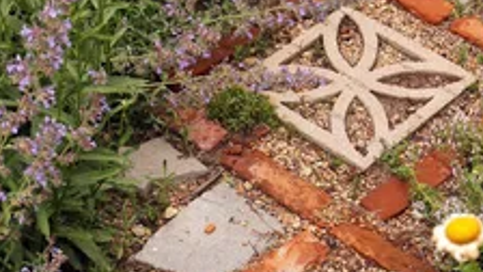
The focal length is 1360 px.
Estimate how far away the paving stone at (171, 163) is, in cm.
354.4
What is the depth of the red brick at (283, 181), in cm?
353.7
